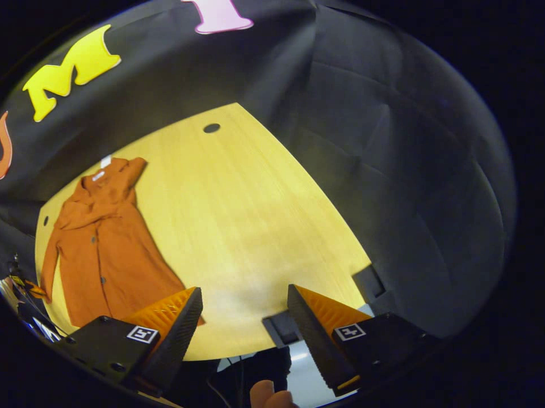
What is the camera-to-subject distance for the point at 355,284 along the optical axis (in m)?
0.287

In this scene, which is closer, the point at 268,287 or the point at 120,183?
the point at 268,287

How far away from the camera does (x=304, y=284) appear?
0.291 m

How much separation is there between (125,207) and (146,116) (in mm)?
365

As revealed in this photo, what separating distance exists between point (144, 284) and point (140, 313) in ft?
0.859

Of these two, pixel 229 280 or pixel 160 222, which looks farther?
pixel 160 222

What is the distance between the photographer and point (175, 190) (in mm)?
381

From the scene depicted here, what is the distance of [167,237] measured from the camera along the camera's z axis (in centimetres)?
32.1

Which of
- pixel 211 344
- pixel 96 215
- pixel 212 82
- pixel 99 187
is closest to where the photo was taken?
pixel 211 344

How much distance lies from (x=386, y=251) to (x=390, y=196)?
30.9cm

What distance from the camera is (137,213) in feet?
1.076

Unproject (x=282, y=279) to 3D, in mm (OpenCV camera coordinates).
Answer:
(21, 150, 295)

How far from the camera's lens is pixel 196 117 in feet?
1.797

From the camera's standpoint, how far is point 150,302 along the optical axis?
236 millimetres

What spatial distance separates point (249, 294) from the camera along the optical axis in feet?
0.915

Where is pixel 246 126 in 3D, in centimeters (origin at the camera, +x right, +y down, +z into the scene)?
(-7.3, -26.8, 50.5)

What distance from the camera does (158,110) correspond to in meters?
0.437

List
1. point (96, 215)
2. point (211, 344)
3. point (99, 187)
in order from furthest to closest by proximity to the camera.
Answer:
point (99, 187) > point (96, 215) > point (211, 344)

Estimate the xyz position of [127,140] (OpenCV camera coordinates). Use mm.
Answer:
(-505, -271, 460)

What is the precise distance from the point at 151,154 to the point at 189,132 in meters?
0.144

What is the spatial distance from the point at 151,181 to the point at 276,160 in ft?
1.071

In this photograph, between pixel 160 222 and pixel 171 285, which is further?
pixel 160 222

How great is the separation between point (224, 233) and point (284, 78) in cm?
65.5
